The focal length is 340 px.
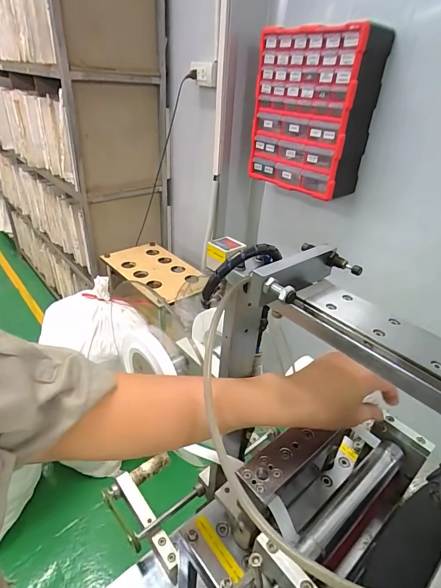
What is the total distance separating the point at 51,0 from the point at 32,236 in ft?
4.92

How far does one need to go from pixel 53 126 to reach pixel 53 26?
0.41 meters

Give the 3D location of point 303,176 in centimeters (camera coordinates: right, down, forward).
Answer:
(28.2, -39.9, 117.6)

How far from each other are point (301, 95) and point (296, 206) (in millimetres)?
499

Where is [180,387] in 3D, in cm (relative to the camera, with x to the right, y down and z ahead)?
(-3.7, 8.8, 32.2)

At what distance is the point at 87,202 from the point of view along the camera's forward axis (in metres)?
1.43

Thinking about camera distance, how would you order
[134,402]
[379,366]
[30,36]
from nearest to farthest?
[379,366] < [134,402] < [30,36]

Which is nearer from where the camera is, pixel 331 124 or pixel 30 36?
pixel 331 124

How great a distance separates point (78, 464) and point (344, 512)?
51.33 inches

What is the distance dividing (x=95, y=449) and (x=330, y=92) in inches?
43.47

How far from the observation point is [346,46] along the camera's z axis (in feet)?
3.00

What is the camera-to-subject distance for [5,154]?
2242 millimetres

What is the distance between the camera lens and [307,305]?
27.6 centimetres

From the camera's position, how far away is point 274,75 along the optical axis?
3.671ft

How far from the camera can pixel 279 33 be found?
1040 millimetres

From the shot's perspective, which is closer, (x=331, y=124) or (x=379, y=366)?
(x=379, y=366)

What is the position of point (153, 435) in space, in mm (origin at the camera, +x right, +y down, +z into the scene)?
(-59, 126, 306)

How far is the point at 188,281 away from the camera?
1366 millimetres

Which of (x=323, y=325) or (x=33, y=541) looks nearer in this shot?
(x=323, y=325)

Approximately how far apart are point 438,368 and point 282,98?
1.14 metres

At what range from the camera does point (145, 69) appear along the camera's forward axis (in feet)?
4.23

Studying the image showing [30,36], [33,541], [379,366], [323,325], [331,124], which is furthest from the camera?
[30,36]

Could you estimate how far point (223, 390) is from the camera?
1.049 ft
